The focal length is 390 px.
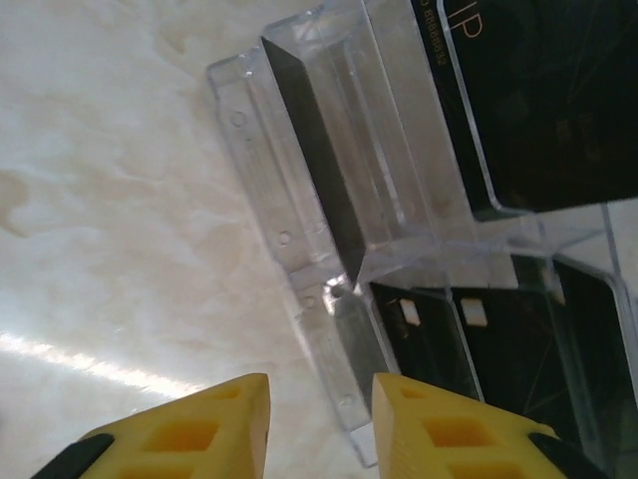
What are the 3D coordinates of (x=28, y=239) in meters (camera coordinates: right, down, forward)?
(-0.133, -0.002, 0.177)

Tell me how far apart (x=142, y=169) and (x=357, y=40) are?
121 mm

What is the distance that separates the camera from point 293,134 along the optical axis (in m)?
0.193

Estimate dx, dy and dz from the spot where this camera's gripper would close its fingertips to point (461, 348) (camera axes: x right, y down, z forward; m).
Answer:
(0.054, 0.005, 0.058)

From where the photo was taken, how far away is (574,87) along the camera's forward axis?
111mm

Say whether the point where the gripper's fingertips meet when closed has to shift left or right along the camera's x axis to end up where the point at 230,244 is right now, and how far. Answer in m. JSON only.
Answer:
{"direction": "left", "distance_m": 0.045}

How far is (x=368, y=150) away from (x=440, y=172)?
3.8 centimetres

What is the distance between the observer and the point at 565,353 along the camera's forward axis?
0.406 ft

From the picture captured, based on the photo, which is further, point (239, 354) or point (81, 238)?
point (239, 354)

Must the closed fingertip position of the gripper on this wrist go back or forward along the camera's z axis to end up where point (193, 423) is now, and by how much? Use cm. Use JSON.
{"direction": "back", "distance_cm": 2.2}

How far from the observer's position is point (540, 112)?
11.8 centimetres

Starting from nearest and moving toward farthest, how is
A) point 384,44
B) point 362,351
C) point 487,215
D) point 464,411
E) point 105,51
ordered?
point 464,411 < point 487,215 < point 105,51 < point 384,44 < point 362,351

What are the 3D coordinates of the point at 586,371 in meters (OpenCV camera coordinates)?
(0.082, 0.039, 0.119)

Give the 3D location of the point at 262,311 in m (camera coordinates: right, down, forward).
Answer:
(-0.029, 0.035, 0.203)

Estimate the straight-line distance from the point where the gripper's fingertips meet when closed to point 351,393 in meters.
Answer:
0.137

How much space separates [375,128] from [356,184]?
0.030m

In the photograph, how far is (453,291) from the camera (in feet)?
0.485

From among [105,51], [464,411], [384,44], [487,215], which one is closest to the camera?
[464,411]

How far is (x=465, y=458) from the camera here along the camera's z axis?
58 millimetres

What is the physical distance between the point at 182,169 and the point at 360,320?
4.73 inches

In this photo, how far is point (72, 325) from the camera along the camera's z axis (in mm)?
186

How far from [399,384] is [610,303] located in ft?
0.228

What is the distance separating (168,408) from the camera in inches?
2.85

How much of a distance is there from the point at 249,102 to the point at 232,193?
44mm

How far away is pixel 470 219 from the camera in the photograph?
0.166 metres

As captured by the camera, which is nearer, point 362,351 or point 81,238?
point 81,238

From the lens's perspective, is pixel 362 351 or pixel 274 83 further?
pixel 362 351
